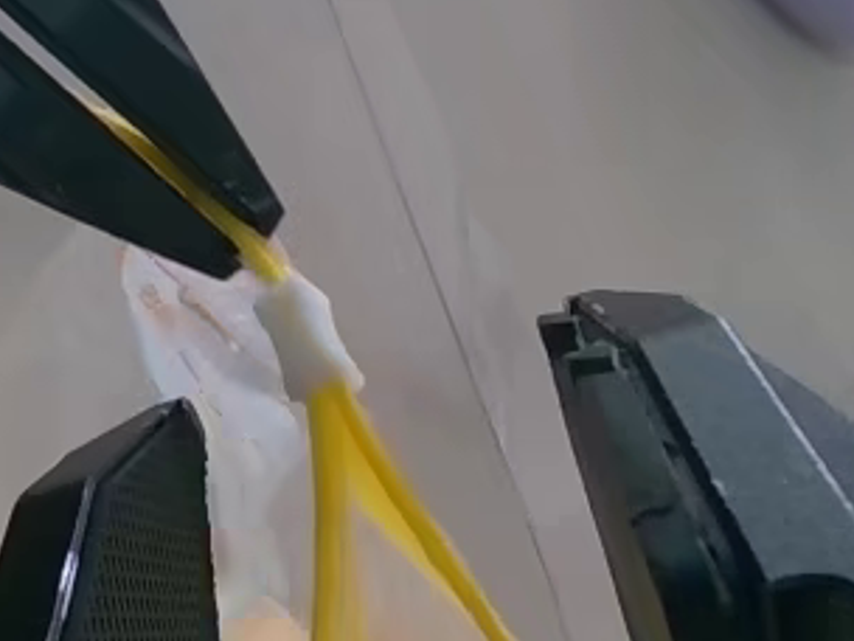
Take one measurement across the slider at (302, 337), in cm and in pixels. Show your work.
Actual size: about 1.2 cm
Edges: (277, 282), (324, 384)
Apparent size = sqrt((324 - 277)^2 + (384 - 282)^2) = 112 px
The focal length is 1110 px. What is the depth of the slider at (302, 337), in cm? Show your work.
Depth = focal length * actual size / apparent size = 1110 * 1.2 / 112 = 11.9 cm
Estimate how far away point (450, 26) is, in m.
0.391
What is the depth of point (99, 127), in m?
0.117
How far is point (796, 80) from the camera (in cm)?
51.4
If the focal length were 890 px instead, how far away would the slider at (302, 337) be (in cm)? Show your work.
Depth = focal length * actual size / apparent size = 890 * 1.2 / 112 = 9.5 cm
